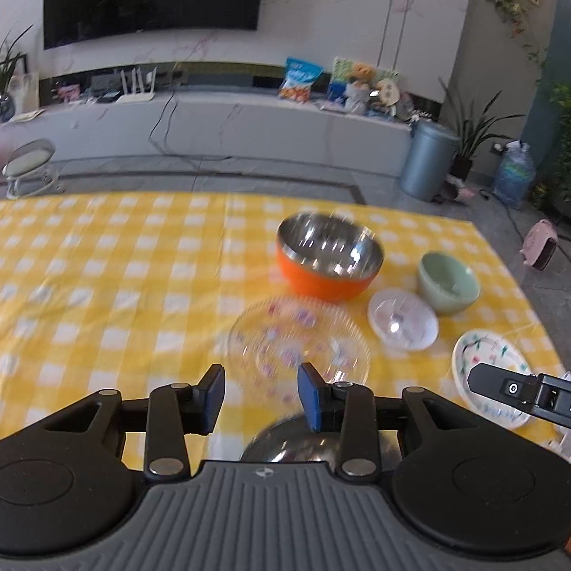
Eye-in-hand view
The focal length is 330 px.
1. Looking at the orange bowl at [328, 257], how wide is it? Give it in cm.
11.2 centimetres
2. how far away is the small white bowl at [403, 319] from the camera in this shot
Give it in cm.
37.1 centimetres
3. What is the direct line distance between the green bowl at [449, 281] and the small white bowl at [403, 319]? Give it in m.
0.103 metres
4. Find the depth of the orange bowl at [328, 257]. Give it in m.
0.382 metres
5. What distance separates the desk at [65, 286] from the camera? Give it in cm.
35.4 centimetres
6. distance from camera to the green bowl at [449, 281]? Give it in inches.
15.7 inches
